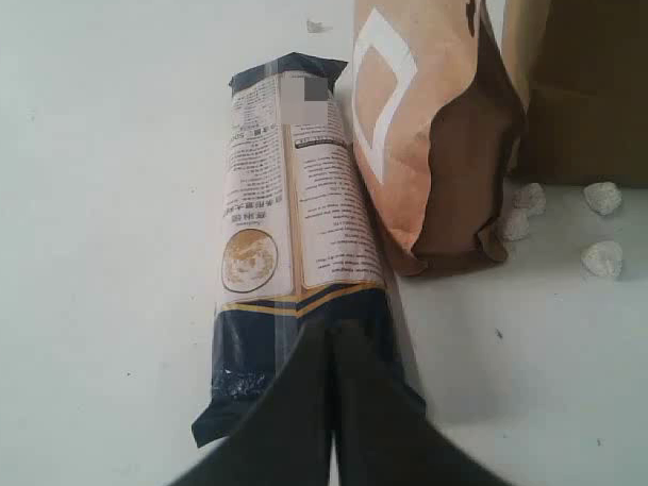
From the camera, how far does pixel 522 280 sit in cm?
27.4

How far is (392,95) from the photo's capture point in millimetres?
241

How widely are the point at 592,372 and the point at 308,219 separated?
15.2 cm

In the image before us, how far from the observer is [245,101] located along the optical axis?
1.240 ft

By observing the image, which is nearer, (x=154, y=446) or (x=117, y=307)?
(x=154, y=446)

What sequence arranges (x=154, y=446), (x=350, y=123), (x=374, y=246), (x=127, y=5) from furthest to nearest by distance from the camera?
1. (x=127, y=5)
2. (x=350, y=123)
3. (x=374, y=246)
4. (x=154, y=446)

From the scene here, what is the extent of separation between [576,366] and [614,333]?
0.088ft

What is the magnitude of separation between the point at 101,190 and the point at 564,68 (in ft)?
0.986

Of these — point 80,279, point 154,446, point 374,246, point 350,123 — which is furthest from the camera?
point 350,123

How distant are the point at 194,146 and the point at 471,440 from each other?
0.914 feet

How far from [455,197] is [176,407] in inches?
6.52

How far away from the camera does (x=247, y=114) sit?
1.200ft

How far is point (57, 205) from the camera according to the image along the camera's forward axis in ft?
1.198

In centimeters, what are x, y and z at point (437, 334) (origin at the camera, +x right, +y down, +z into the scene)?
(5.6, 4.5, 26.0)

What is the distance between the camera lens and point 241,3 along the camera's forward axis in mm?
562

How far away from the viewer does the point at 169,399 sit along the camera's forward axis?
0.258m

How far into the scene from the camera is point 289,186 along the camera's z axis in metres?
0.304

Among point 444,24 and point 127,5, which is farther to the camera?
point 127,5

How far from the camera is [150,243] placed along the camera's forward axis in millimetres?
329

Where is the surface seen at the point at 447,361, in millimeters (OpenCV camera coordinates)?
(58, 55, 250)

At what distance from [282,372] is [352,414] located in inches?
0.67

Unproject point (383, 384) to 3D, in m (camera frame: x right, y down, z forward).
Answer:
(0.010, 0.024, 0.089)
